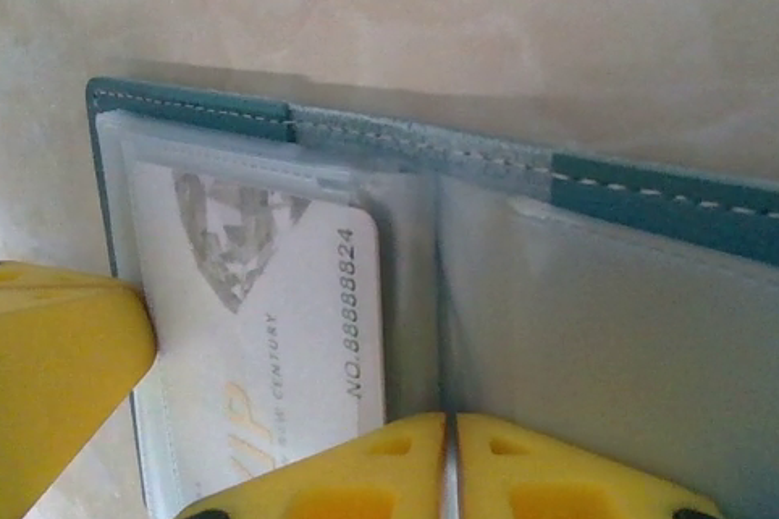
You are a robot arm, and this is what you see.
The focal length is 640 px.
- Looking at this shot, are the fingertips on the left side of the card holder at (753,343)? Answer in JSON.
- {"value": true}
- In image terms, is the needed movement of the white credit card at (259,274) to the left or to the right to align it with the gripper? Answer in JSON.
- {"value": "right"}
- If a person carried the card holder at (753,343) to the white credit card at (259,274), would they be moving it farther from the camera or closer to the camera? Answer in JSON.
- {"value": "farther"}
